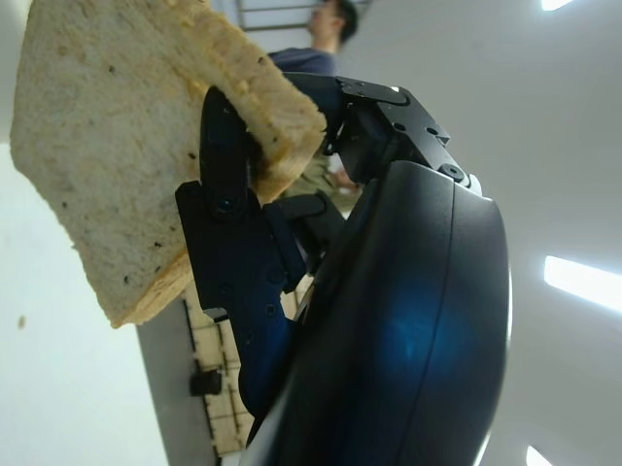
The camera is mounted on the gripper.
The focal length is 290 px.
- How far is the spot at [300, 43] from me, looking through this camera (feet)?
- 15 feet
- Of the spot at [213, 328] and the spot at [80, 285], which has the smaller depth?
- the spot at [80, 285]
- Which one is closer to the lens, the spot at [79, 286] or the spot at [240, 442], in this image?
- the spot at [79, 286]
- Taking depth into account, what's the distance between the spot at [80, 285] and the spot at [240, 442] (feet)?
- 11 feet
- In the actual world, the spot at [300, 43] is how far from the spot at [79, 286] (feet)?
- 17 feet
